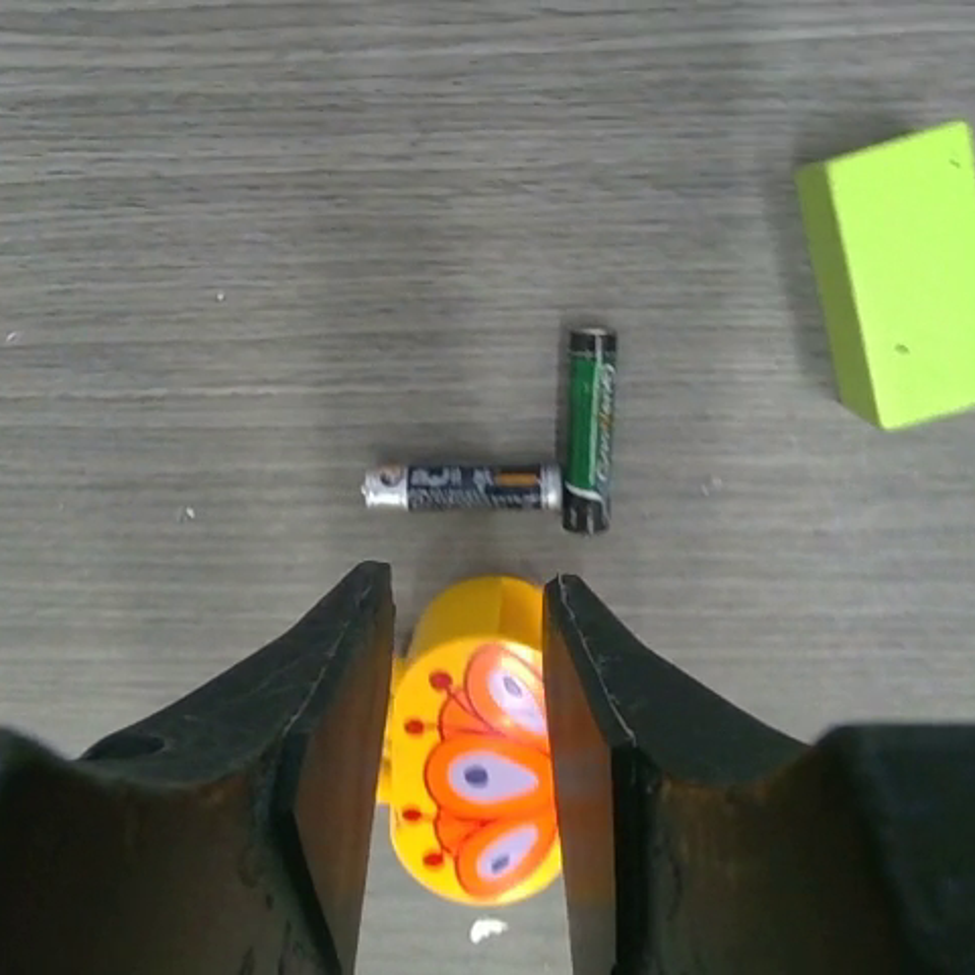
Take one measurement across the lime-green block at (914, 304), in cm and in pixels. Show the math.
Real span ≈ 5.0 cm
Edge pixels: (879, 144), (939, 419)
Apparent span = √((939 − 879)² + (419 − 144)²) = 281 px
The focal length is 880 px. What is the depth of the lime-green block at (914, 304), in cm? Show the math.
Distance from the camera = focal length × real span ÷ apparent span = 880 × 5.0 ÷ 281 = 15.7 cm
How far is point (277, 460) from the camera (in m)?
0.197
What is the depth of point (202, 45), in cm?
17.4
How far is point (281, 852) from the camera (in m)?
0.062
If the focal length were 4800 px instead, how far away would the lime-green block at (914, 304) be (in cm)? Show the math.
Distance from the camera = focal length × real span ÷ apparent span = 4800 × 5.0 ÷ 281 = 85.4 cm
